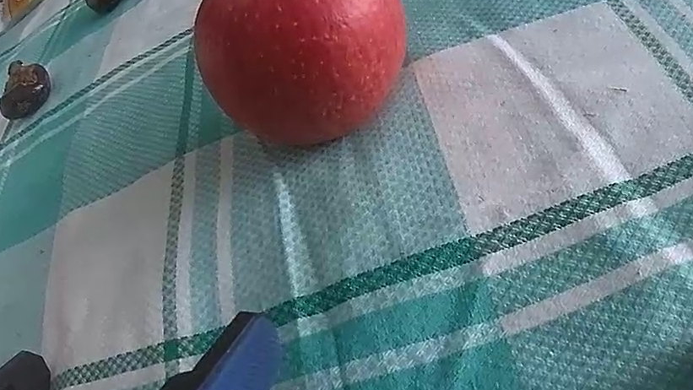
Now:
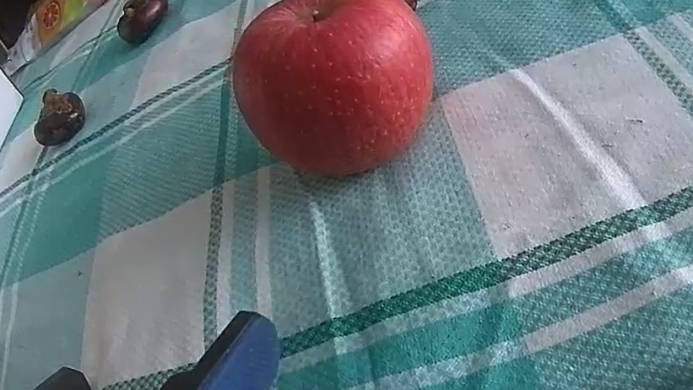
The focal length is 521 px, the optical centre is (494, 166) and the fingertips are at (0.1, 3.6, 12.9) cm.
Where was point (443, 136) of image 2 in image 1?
[415, 103]
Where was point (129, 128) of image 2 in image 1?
[93, 99]
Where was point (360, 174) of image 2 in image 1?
[327, 143]
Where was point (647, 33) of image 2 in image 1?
[632, 0]
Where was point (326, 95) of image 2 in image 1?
[289, 57]
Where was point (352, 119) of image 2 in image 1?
[317, 83]
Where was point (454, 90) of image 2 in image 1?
[427, 56]
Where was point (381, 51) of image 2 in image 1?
[349, 11]
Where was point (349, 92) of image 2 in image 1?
[314, 54]
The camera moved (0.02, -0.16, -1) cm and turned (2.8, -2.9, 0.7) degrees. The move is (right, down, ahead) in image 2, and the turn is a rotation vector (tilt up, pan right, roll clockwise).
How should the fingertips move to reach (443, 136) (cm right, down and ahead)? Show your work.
In image 1: (415, 103)
Lens distortion: small
With the camera's turn undone = (415, 103) rotated by (-2.8, 2.9, -0.7) degrees = (442, 130)
Parallax in y = 130 - 136 = -6 px, too small to triangulate
Estimated depth ≈ 18.2 cm
Right of the camera = (x - centre x) * depth / focal length = (443 - 494) * 18.2 / 521 = -1.8 cm
Down from the camera = (y - centre y) * depth / focal length = (136 - 166) * 18.2 / 521 = -1.0 cm
Offset = (right, down, depth) - fingertips = (-1.8, -1.0, 18.2) - (0.1, 3.6, 12.9) = (-1.9, -4.6, 5.3) cm
If I closed now, would that point be between the fingertips? no
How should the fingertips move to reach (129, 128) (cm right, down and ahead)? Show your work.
In image 1: (93, 99)
Lens distortion: too large to triangulate
Estimated depth ≈ 24.3 cm
Right of the camera ≈ -20.8 cm
Down from the camera ≈ -2.2 cm
Offset = (right, down, depth) - fingertips = (-20.8, -2.2, 24.3) - (0.1, 3.6, 12.9) = (-20.9, -5.8, 11.4) cm
If I closed now, would that point be between the fingertips? no
